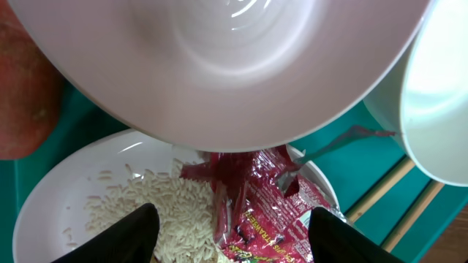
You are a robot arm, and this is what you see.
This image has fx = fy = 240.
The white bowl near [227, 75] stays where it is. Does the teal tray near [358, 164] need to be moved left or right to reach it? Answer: left
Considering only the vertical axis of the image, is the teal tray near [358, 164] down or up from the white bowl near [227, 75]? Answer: down
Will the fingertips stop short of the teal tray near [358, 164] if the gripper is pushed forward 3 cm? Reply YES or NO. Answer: YES
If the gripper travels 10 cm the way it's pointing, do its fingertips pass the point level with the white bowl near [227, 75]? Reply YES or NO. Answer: YES
